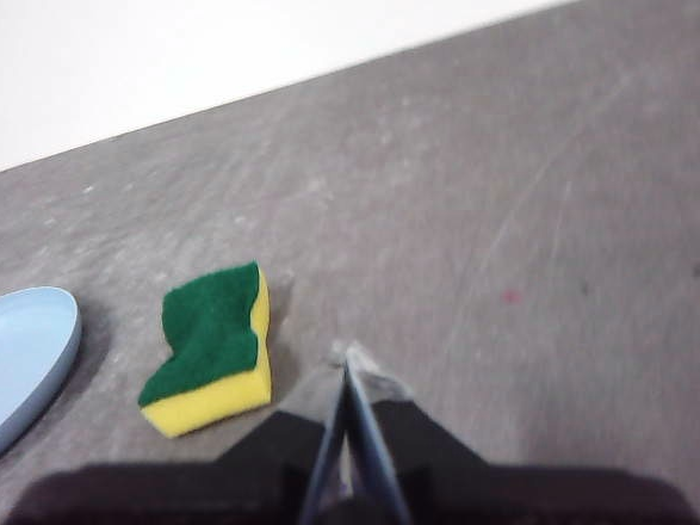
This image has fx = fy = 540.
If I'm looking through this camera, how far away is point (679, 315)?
25.5cm
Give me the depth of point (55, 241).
59.9cm
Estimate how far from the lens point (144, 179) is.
66.3cm
